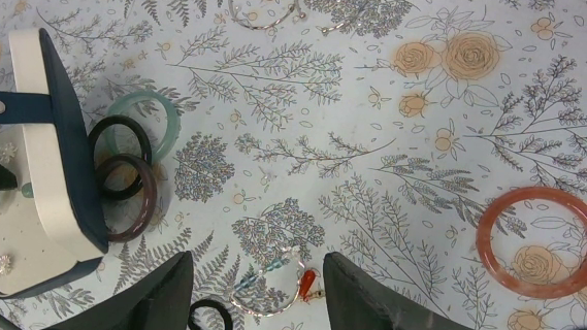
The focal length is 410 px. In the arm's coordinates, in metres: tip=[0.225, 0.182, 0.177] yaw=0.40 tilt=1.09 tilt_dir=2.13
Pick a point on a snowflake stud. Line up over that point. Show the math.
Snowflake stud: at (3, 262)
Where the gripper would land: (326, 274)
Offset right in the image ≈ -0.277 m
Offset up in the image ≈ 0.012 m
Image right, in the arm's axes = (cos(yaw), sin(yaw)) = (cos(0.40), sin(0.40)) = (0.921, 0.389)
Image up, in the arm's axes = (-sin(yaw), cos(yaw)) = (-0.389, 0.921)
Move = offset right × image right + offset up × image up = -0.277 × (0.921, 0.389) + 0.012 × (-0.389, 0.921) = (-0.260, -0.097) m
Target = tip + move = (0.225, 0.182) + (-0.260, -0.097) = (-0.035, 0.085) m
Distance to move = √((-0.260)² + (-0.097)²) = 0.278 m
Already lined up (within 0.02 m)? 0.278 ≥ 0.02, so no
